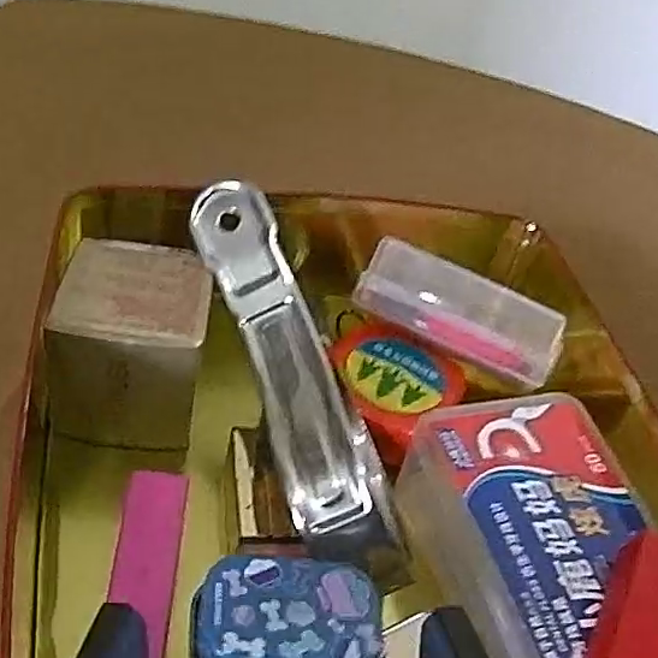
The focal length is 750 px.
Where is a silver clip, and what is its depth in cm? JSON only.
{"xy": [295, 387], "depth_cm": 20.9}
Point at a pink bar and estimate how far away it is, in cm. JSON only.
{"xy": [150, 556], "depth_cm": 17.9}
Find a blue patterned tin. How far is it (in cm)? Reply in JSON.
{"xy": [289, 640], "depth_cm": 16.2}
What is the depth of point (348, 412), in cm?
20.7
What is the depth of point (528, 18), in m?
0.45
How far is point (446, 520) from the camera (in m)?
0.21
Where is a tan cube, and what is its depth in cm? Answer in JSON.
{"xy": [126, 339], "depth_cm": 21.0}
